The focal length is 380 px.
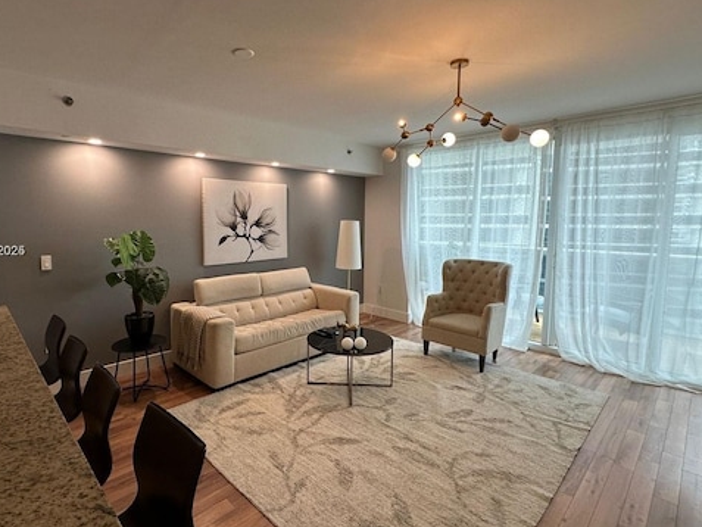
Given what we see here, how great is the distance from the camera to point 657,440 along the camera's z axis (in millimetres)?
2968

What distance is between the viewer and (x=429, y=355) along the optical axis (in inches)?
171

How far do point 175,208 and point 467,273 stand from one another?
3247mm

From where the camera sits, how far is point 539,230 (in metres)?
4.45

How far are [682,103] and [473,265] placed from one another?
2.23 meters

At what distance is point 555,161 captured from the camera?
14.1 ft

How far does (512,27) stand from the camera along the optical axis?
2132 mm

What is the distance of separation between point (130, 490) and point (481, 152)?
465 cm

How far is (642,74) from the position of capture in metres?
2.98

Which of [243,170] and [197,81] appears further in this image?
[243,170]

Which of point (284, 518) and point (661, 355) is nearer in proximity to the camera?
point (284, 518)

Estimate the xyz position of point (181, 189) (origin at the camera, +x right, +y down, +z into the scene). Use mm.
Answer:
(-1760, -769, 3739)

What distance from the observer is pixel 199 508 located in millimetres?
2008

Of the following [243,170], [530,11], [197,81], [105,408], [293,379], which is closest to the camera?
[105,408]

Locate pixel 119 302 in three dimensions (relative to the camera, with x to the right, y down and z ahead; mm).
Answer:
(-2207, 369, 3409)

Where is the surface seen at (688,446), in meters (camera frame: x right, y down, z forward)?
(2.24, 1.23, 2.91)

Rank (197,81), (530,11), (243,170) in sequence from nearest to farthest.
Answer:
(530,11), (197,81), (243,170)

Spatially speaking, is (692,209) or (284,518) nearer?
(284,518)

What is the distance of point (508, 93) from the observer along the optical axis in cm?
330

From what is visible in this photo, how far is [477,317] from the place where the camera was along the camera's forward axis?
4327 millimetres

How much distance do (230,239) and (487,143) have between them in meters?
3.21

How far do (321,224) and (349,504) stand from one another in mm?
3735

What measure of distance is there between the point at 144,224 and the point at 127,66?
1.53m
